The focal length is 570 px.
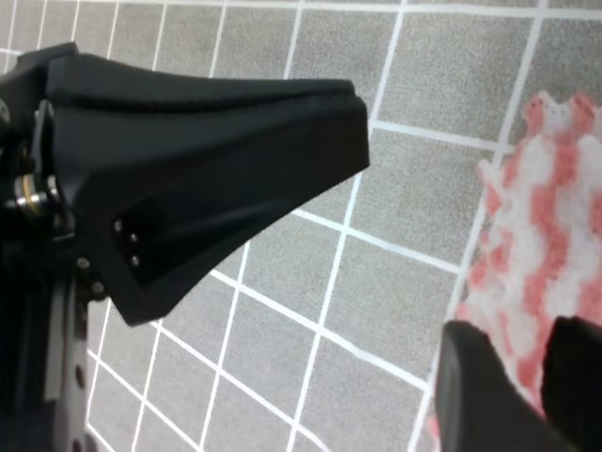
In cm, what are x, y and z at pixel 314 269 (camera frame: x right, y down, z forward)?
(0.9, 1.1, 21.8)

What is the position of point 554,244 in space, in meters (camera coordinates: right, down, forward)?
(0.071, 0.001, 0.155)

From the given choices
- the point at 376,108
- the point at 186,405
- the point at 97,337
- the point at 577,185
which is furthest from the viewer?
the point at 97,337

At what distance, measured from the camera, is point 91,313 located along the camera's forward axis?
33.0 centimetres

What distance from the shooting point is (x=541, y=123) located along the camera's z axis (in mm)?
160

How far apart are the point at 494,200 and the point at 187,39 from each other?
177 mm

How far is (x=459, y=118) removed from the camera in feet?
0.59

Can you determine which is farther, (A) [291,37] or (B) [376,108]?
(A) [291,37]

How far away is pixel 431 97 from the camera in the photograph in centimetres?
18.6

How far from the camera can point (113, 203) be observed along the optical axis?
0.369ft

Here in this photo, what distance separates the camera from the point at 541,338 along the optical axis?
157mm

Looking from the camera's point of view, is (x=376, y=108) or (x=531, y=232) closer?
(x=531, y=232)

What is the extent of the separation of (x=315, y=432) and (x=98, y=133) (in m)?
0.14

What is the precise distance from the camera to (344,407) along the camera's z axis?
206mm

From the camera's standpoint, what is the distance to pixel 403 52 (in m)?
0.19

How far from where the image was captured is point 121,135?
0.12 meters

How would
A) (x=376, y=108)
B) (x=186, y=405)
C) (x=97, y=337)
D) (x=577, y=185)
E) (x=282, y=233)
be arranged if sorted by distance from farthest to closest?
(x=97, y=337), (x=186, y=405), (x=282, y=233), (x=376, y=108), (x=577, y=185)

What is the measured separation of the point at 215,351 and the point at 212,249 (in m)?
0.14

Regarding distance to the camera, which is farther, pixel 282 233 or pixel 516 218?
pixel 282 233

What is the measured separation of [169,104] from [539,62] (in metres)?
0.11

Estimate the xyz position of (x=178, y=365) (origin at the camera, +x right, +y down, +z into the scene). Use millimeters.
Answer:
(-54, 59, 275)

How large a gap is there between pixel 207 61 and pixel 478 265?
0.16 meters
